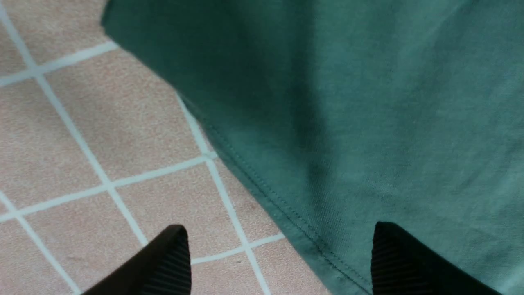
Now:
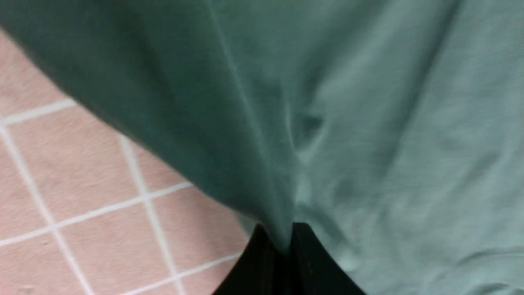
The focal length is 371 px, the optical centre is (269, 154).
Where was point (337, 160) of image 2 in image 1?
out of view
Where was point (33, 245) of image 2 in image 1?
[227, 263]
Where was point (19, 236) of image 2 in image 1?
[215, 254]
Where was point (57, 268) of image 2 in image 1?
[245, 283]
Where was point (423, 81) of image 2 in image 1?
out of view
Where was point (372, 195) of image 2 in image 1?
out of view
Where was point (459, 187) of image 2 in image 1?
out of view
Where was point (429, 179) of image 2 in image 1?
out of view
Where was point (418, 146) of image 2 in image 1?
out of view
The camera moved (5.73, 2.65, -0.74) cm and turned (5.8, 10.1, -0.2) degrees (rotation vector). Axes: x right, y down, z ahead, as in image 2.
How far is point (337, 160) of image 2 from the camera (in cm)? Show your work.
Same point in image 1: out of view, so can't triangulate
Depth ≈ 14.2 cm
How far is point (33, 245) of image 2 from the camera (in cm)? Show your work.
Same point in image 1: (227, 263)
Lens distortion: small
With the camera's turn undone = (227, 263) rotated by (-5.8, -10.1, 0.2) degrees = (155, 310)
Shift in x = 155 − 33 = 122 px
Pixels from centre = 155 − 269 = -114 px
Depth = (focal length × move right − pixels from centre × move ahead) / shift = (371 × 5.73 − (-114) × (-0.74)) / 122 = (2125.83 − 84.36) / 122 = 2041.47 / 122 = 16.7 cm
